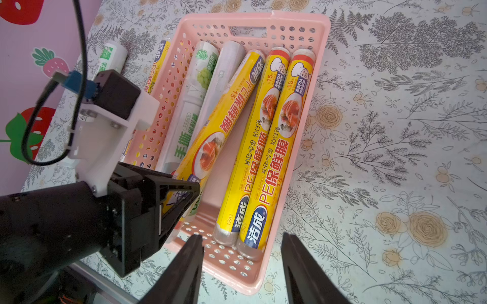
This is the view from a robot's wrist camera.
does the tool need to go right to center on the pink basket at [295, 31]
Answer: yes
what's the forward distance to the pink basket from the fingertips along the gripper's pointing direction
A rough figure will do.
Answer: ~10 inches
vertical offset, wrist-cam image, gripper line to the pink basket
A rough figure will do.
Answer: 5 inches up
